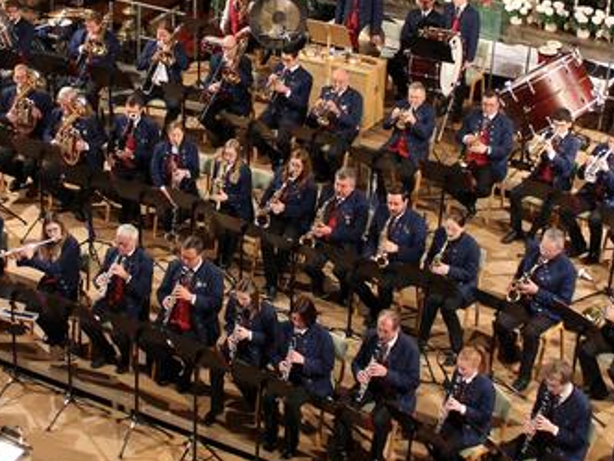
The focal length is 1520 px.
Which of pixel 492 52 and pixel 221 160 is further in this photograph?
pixel 492 52

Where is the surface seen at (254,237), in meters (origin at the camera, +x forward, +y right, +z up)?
(13.13, -0.45, -0.06)

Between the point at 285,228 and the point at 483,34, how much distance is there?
434cm

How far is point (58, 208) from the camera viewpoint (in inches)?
574

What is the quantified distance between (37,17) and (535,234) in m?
7.73

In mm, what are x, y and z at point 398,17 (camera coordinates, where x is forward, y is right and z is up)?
(17037, 1026, 2382)

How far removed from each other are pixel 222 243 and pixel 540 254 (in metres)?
3.14

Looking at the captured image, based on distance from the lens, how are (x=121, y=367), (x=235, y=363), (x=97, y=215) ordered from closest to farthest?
(x=235, y=363) → (x=121, y=367) → (x=97, y=215)

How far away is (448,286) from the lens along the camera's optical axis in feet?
36.1

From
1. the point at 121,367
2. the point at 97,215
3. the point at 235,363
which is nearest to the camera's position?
the point at 235,363

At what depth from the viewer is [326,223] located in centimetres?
1269

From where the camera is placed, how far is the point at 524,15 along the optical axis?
53.4 feet

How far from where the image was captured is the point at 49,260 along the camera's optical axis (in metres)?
12.1

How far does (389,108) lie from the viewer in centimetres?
1612

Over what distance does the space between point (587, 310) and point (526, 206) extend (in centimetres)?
265

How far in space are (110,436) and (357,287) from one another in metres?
2.34

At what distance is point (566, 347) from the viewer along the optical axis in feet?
41.5

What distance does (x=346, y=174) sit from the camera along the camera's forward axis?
487 inches

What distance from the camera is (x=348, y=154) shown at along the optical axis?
14.3 metres

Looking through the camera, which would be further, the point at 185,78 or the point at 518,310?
the point at 185,78

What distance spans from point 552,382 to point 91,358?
418 cm

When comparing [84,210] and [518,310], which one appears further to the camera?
[84,210]

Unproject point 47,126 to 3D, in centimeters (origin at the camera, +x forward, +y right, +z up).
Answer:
(1452, -246, 98)
